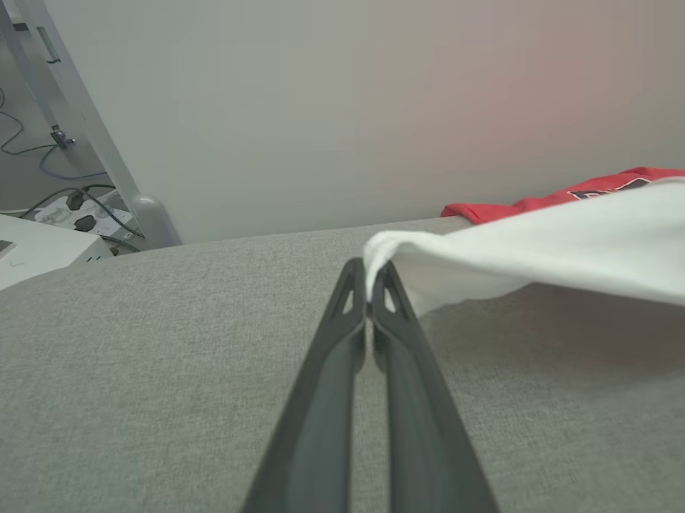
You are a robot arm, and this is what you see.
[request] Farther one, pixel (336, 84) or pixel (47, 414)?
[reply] Pixel (336, 84).
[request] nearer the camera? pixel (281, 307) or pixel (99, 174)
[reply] Pixel (281, 307).
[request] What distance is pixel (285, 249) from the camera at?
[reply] 23.8 cm.
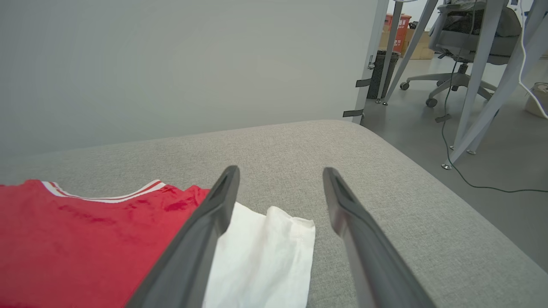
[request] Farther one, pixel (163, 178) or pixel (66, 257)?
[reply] Pixel (163, 178).
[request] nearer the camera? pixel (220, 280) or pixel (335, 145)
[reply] Pixel (220, 280).
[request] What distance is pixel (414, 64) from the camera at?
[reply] 226.9 cm.
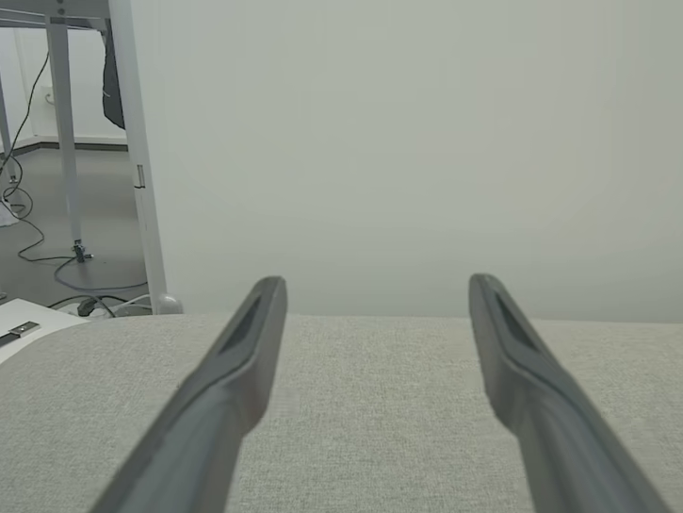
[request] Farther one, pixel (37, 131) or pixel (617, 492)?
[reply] Pixel (37, 131).
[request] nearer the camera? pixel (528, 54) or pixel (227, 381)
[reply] Pixel (227, 381).
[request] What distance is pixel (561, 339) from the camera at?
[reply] 42.3 cm.
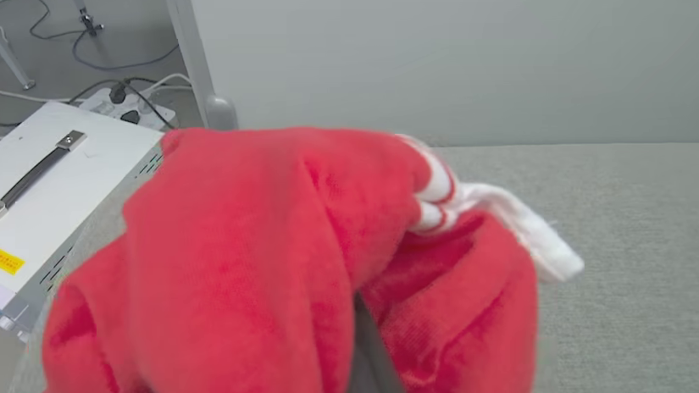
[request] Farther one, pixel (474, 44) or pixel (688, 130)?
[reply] Pixel (688, 130).
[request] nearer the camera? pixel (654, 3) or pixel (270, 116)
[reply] Pixel (654, 3).
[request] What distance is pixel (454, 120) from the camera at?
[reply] 53.3 cm.
